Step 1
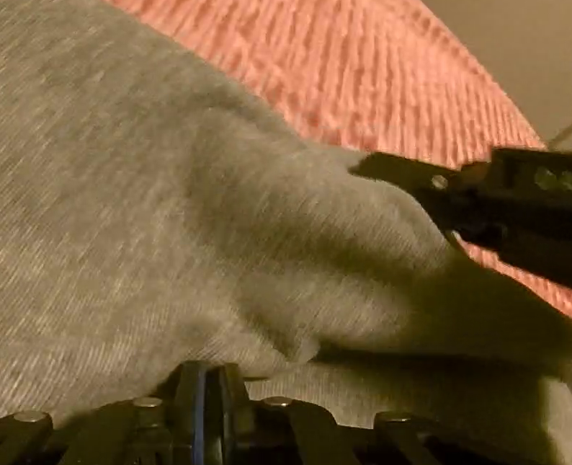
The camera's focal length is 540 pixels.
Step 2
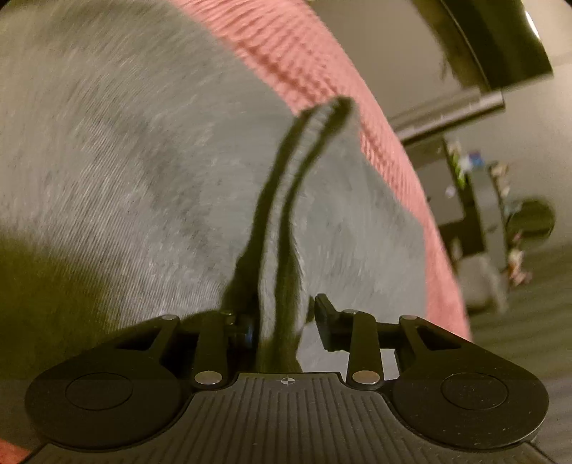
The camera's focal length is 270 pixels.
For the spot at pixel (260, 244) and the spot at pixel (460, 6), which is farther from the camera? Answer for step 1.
spot at pixel (460, 6)
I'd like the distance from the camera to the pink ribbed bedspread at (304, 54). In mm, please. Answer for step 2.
265
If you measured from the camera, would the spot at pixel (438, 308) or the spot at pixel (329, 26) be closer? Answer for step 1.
spot at pixel (438, 308)
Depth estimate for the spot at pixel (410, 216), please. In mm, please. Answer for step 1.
172
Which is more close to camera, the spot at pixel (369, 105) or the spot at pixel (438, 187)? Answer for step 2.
spot at pixel (369, 105)
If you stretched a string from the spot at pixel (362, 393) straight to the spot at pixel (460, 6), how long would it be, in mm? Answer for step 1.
1856
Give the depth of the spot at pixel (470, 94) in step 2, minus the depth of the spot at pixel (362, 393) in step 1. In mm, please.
1011
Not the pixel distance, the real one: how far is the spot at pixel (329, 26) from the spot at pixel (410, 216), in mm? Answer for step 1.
223
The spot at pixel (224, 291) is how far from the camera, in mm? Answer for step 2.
132
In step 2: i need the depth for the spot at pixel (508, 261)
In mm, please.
1401
